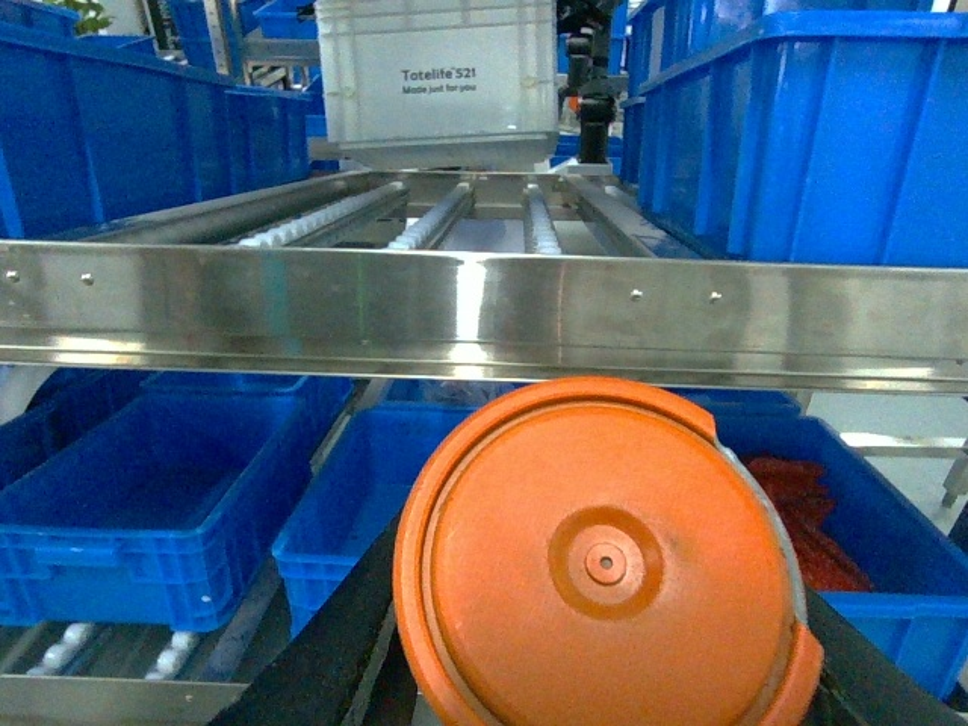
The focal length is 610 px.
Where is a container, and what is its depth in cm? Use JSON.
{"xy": [459, 91], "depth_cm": 98.6}
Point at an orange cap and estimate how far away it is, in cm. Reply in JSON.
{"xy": [593, 575], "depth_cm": 6.5}
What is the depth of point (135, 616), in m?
0.800
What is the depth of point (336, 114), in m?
1.005
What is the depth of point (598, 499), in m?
0.067
